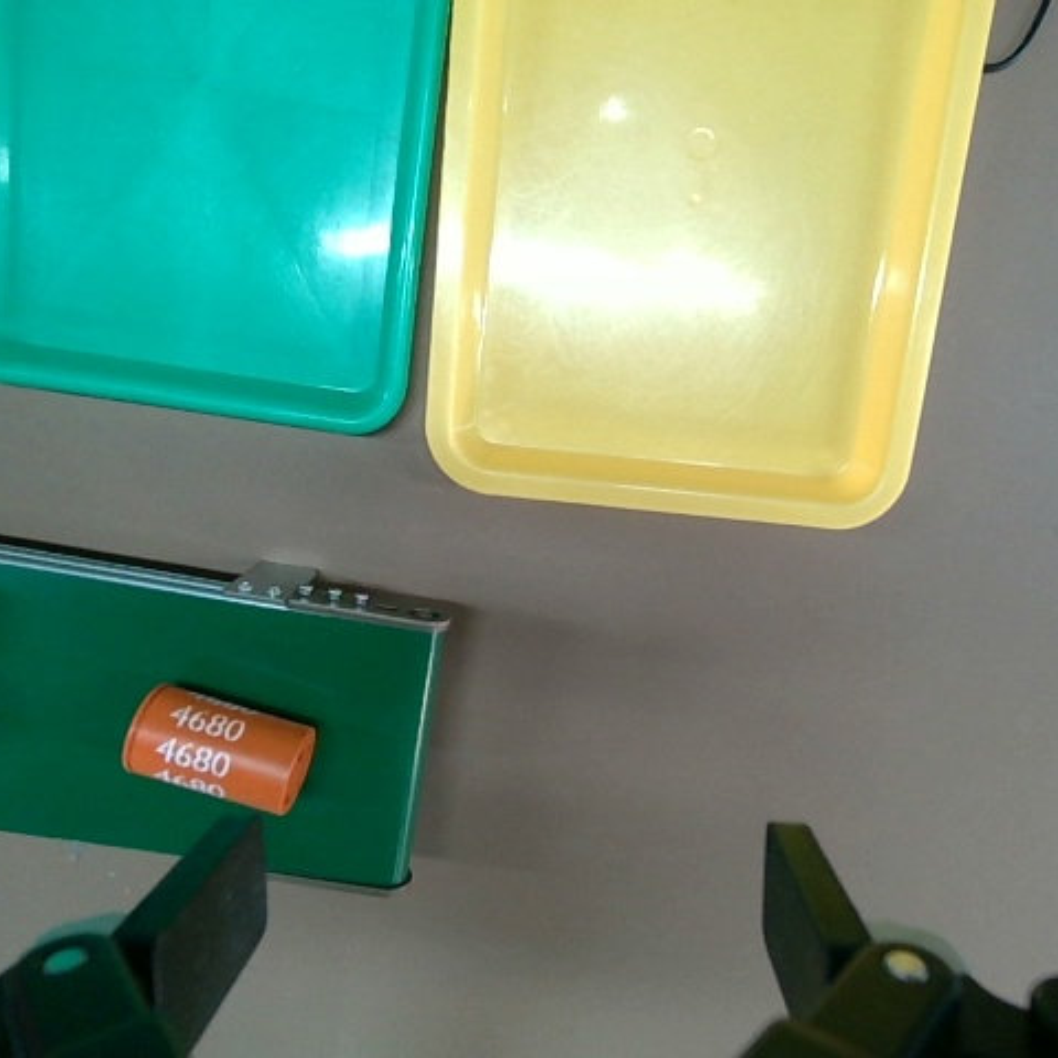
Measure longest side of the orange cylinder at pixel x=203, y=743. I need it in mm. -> About 89 mm.
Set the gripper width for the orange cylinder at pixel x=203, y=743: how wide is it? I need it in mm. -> About 44 mm.
